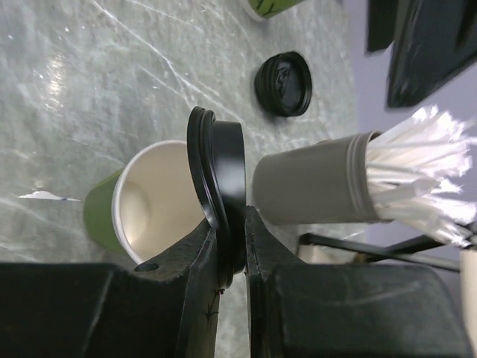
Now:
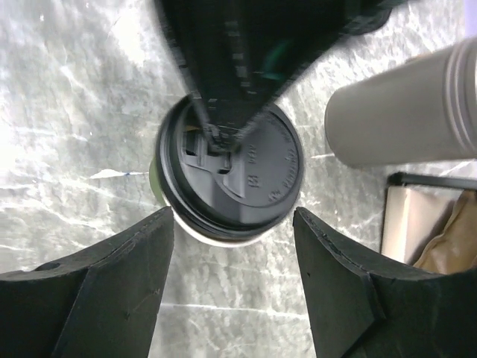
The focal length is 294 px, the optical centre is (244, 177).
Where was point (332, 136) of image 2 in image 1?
[258, 193]
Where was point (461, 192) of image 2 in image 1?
[354, 254]
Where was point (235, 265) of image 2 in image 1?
hidden
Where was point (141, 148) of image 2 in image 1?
[84, 176]
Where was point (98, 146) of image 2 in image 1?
[39, 166]
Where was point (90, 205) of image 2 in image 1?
[14, 226]
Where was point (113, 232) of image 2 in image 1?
[34, 258]
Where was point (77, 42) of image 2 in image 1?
[41, 65]
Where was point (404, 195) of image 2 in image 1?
[311, 253]
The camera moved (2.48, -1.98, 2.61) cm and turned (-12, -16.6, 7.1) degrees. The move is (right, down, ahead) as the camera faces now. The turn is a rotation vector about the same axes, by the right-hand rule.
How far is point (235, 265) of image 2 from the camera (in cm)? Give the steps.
Match in image 1: hidden, so can't triangulate
Estimated depth ≈ 29.1 cm
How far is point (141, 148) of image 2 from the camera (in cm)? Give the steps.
Match in image 1: (84, 176)
Lens distortion: small
With the camera's turn undone = (84, 176) rotated by (12, 16.6, -7.1) degrees = (178, 130)
Shift in x = 178 - 141 = 37 px
Pixels from centre = 178 - 244 = -66 px
Depth = (focal length × move right - pixels from centre × move ahead) / shift = (294 × 2.48 - (-66) × 2.61) / 37 = (729.12 - (-172.26)) / 37 = 901.38 / 37 = 24.4 cm
